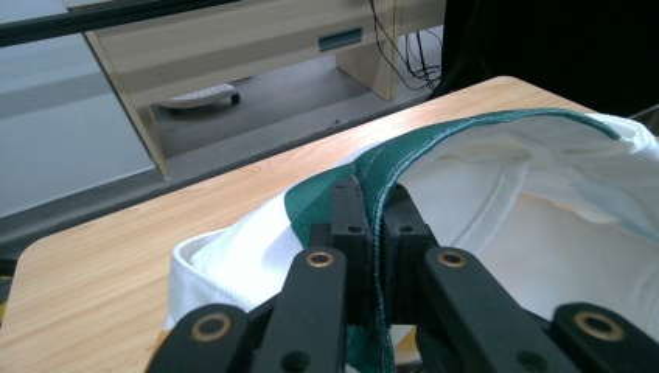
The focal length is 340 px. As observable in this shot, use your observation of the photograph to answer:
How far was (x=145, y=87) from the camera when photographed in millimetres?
1250

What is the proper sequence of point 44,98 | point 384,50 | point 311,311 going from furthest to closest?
1. point 384,50
2. point 44,98
3. point 311,311

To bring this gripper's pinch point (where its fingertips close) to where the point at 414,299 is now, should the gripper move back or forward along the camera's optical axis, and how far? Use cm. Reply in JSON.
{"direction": "back", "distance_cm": 3.2}

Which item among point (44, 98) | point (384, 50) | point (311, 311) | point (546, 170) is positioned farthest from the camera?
point (384, 50)

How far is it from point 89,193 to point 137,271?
1.278m

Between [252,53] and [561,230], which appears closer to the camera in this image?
[561,230]

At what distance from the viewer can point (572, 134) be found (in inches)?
5.77

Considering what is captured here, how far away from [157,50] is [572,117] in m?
1.364

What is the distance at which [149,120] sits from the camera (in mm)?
1542

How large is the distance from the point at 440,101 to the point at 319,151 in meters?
0.243

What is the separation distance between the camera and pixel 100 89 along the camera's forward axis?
3.810ft

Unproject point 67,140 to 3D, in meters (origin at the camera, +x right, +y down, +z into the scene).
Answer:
(-0.949, -0.167, 1.209)

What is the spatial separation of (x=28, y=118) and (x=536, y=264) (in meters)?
1.481

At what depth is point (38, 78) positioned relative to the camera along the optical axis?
1066 millimetres

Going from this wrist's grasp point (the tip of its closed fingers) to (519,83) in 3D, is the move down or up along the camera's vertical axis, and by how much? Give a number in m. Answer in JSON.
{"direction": "up", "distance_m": 0.196}

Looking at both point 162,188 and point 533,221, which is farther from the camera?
point 162,188

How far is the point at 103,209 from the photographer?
131.1 cm

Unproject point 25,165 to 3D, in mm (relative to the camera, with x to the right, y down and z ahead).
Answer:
(-1088, -76, 1195)

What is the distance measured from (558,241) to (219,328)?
201 mm

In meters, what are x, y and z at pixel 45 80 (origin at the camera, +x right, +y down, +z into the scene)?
(-0.916, -0.344, 1.078)

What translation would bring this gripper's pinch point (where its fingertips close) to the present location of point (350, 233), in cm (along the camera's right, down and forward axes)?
(-0.5, 0.4, -3.3)

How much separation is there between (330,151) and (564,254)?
1.136 feet

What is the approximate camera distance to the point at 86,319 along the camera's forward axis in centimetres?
32.3

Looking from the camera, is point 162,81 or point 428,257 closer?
point 428,257

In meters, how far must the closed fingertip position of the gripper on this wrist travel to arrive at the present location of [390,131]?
0.430

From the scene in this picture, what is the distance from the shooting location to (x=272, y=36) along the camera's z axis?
1.353m

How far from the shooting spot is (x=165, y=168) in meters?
1.416
